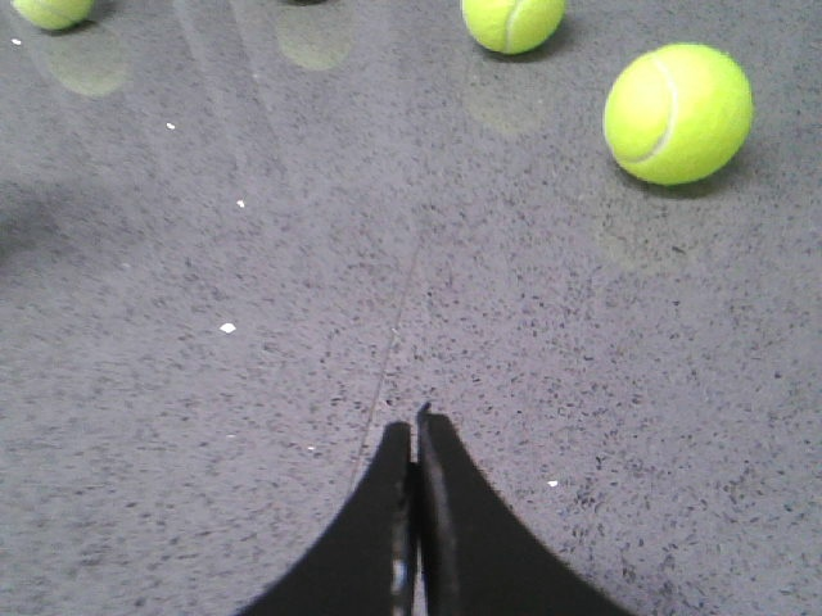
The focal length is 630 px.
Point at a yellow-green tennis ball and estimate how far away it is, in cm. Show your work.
Position in the image: (509, 26)
Opposite edges: (466, 26), (556, 26)
Apparent size = 556 − 466 = 90 px
True size ≈ 5.8 cm
Depth = focal length × true size / apparent size = 630 × 5.8 / 90 = 40.6 cm
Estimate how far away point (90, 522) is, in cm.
23.3
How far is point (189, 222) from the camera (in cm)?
35.1
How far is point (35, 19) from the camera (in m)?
0.527
